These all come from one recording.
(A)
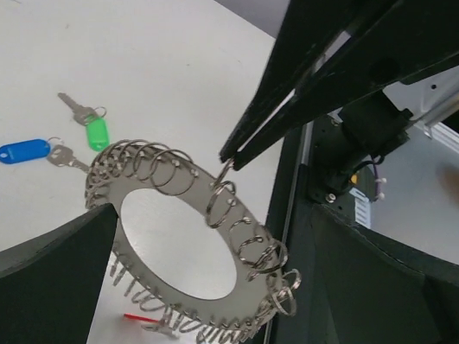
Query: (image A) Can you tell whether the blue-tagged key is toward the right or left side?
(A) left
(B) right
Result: A
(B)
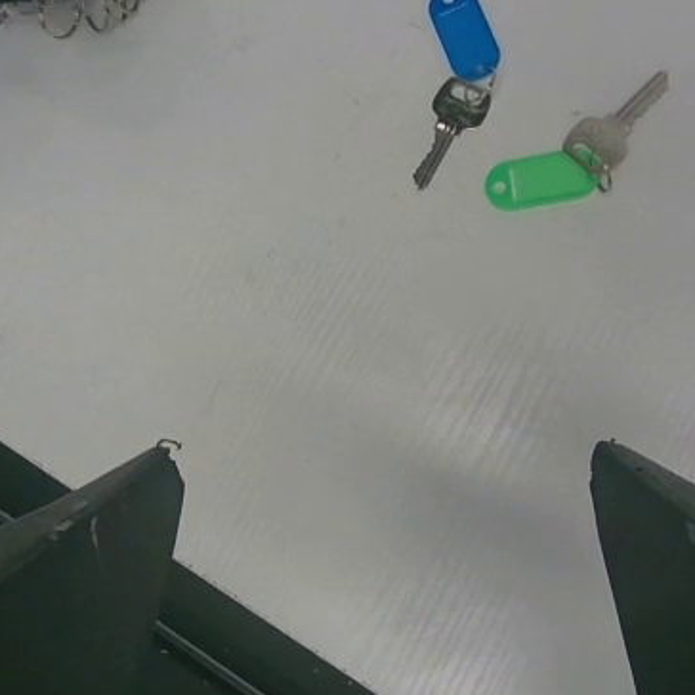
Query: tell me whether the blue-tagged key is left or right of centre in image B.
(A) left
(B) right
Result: B
